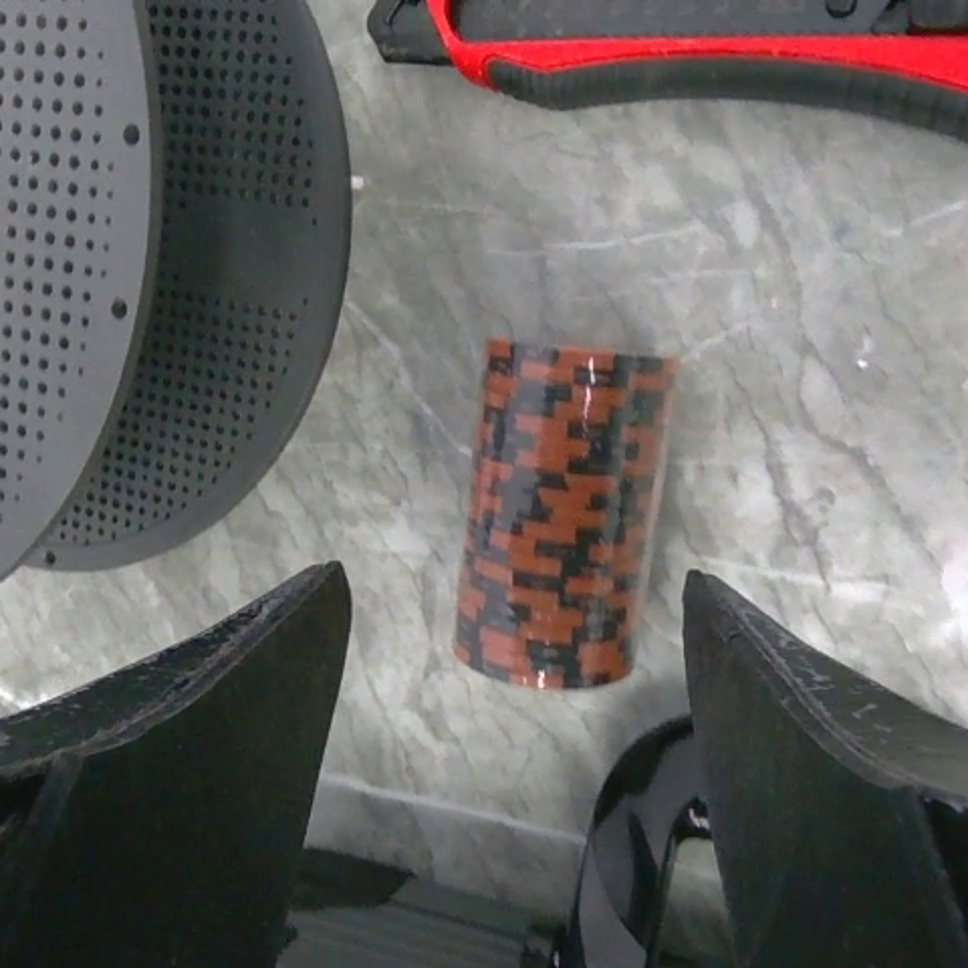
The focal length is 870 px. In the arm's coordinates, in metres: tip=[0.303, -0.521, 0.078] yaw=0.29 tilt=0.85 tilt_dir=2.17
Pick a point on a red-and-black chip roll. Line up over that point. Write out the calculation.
Red-and-black chip roll: pixel (565, 515)
Going straight down, the gripper lands at: (546, 574)
Offset right in the picture ≈ 0.003 m
Offset up in the picture ≈ 0.011 m
Picture right, in the arm's axes = (cos(yaw), sin(yaw)) = (cos(0.29), sin(0.29)) = (0.958, 0.286)
Picture up, in the arm's axes = (-sin(yaw), cos(yaw)) = (-0.286, 0.958)
Move = offset right · picture right + offset up · picture up = 0.003 · (0.958, 0.286) + 0.011 · (-0.286, 0.958) = (0.000, 0.011) m
New position = tip + move = (0.303, -0.521) + (0.000, 0.011) = (0.303, -0.510) m
Length of the move = √(0.000² + 0.011²) = 0.011 m
Lined up before the move (within 0.02 m)? 0.011 < 0.02, so yes
